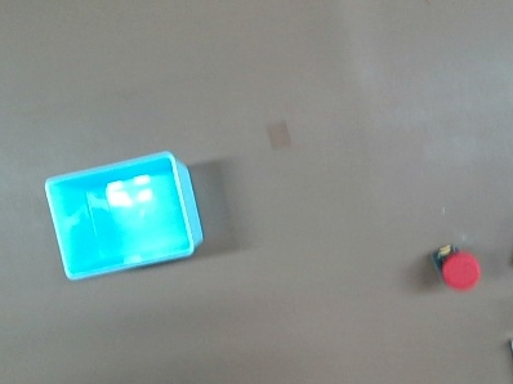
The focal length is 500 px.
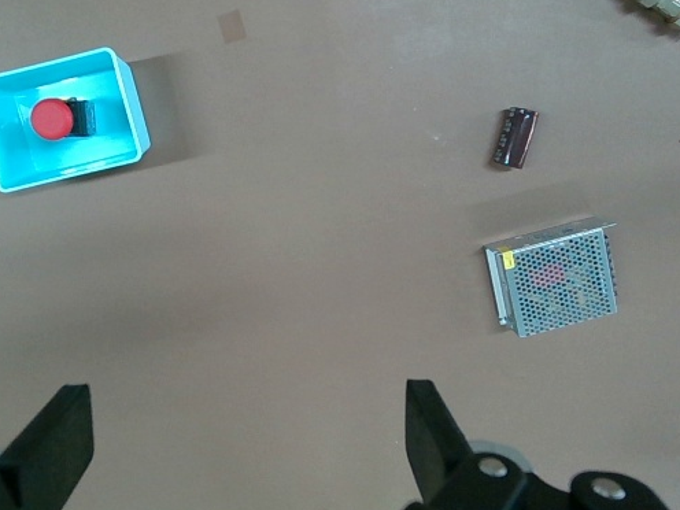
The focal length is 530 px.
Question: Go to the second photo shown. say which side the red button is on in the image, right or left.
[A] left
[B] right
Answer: [A] left

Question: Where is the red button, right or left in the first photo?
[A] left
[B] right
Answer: [B] right

